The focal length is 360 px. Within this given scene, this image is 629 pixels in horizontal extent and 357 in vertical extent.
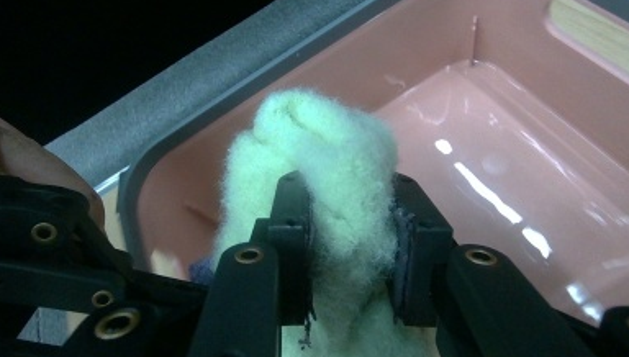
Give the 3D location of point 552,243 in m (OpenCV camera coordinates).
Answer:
(0.134, 0.036, 0.200)

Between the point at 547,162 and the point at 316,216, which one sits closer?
the point at 316,216

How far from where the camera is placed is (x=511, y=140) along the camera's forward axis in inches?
9.17

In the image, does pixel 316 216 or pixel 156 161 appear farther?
pixel 156 161

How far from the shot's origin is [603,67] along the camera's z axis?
0.18m

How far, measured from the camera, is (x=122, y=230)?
0.643 ft

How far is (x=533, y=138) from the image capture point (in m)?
0.23

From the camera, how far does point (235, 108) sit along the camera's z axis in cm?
22.0

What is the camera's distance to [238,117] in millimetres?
224

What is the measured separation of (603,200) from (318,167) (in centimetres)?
19.5

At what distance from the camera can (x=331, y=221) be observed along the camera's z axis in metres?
0.09

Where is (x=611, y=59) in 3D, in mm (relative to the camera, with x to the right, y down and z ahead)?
(146, -58, 178)

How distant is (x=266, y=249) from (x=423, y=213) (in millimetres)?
36

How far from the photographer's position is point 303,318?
78 mm

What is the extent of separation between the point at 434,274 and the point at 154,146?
189 millimetres

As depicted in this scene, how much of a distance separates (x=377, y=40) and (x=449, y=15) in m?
0.05

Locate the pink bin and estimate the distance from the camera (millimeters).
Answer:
(520, 153), 227 millimeters

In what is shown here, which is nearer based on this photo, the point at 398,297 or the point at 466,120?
the point at 398,297
